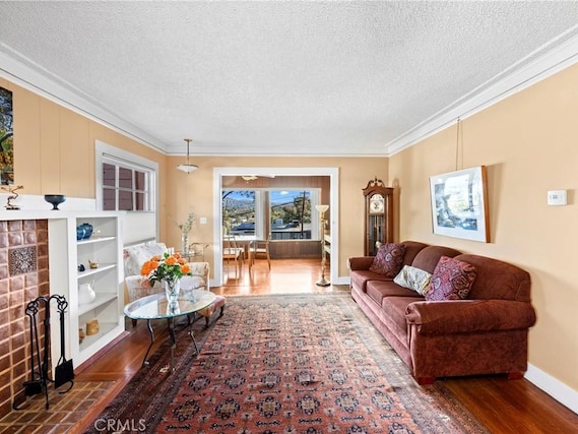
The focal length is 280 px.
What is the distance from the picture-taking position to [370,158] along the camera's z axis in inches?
213

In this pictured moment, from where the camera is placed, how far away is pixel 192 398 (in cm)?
215

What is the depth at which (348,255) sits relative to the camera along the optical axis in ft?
17.8

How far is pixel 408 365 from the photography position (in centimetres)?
239

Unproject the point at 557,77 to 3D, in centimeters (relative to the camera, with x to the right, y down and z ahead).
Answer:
(200, -104, 209)

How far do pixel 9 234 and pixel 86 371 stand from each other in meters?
1.33

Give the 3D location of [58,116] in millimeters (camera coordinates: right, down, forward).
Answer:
(-2173, -949, 2723)

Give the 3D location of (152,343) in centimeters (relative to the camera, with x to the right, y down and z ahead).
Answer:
(-132, 123, 279)

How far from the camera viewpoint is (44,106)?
2.56 metres

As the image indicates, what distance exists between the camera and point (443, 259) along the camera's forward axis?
2870 mm

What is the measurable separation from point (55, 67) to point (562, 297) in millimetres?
4333

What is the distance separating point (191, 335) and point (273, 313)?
1.25 m

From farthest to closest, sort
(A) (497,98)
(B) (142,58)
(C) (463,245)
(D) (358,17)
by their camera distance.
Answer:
(C) (463,245)
(A) (497,98)
(B) (142,58)
(D) (358,17)

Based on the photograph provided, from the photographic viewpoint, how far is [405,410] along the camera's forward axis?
199 centimetres

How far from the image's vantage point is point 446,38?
1.92m

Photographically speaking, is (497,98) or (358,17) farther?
(497,98)

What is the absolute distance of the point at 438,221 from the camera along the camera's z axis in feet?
11.8

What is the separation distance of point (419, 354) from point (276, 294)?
9.26 feet

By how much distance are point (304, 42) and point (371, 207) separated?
3.43m

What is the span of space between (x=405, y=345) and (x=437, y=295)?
555mm

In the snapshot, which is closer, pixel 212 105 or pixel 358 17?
pixel 358 17

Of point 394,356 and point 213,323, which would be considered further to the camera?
point 213,323

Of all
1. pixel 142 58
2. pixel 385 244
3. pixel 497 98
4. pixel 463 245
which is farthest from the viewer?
pixel 385 244
